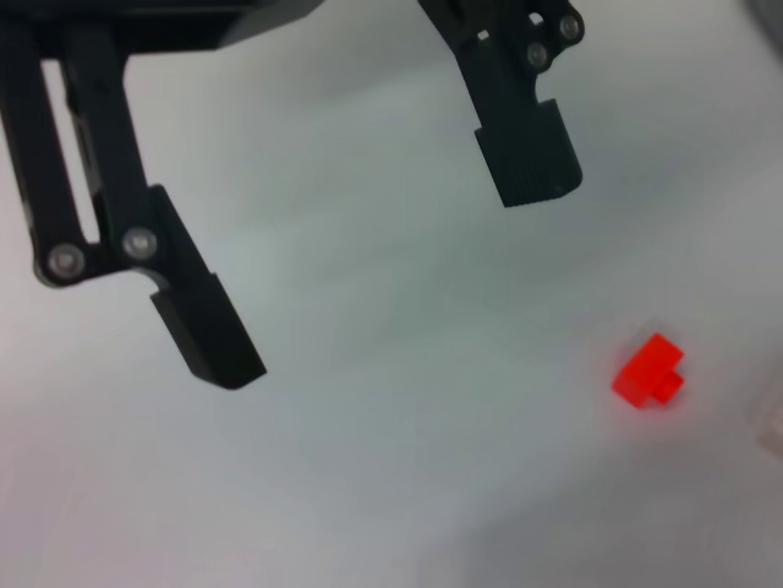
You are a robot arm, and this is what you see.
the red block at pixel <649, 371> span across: 2.0 cm
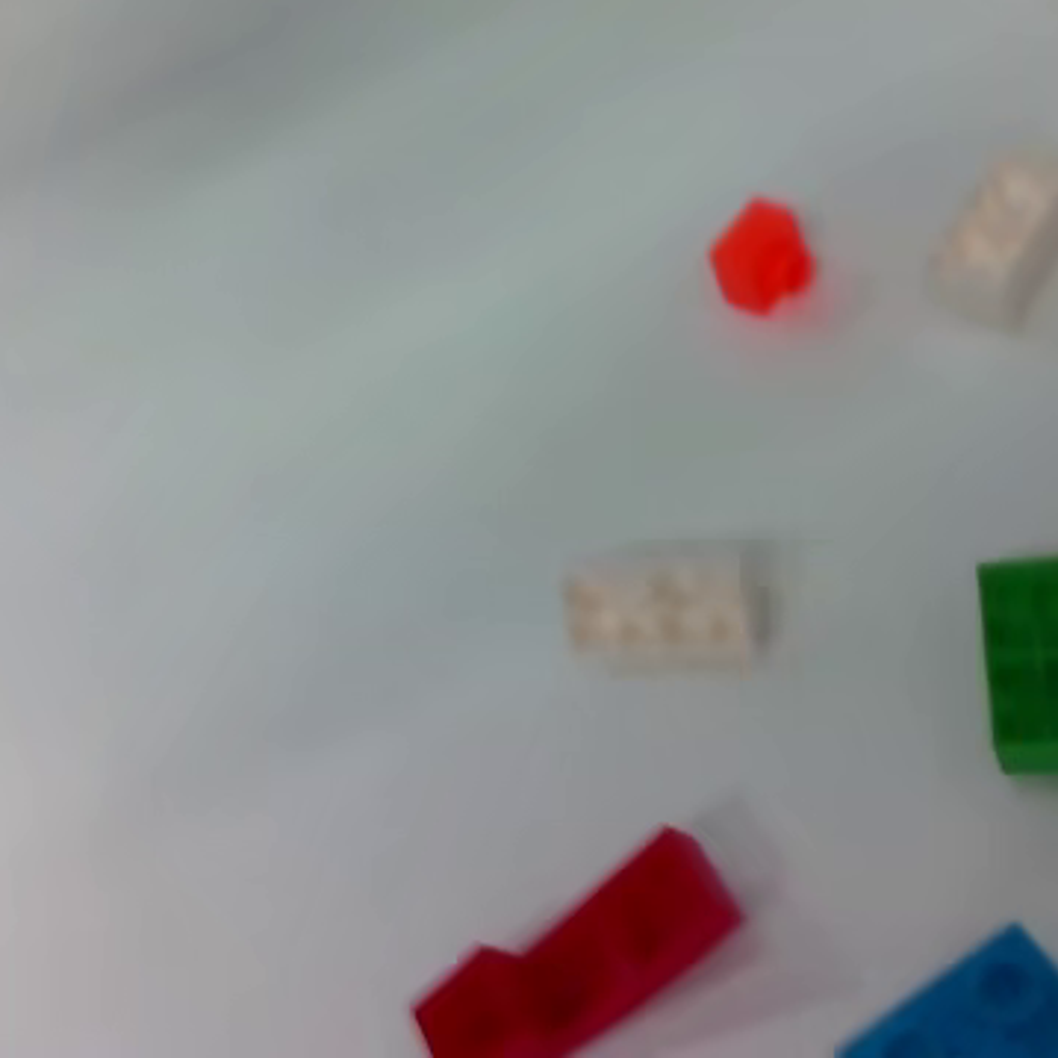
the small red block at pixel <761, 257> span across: 2.0 cm
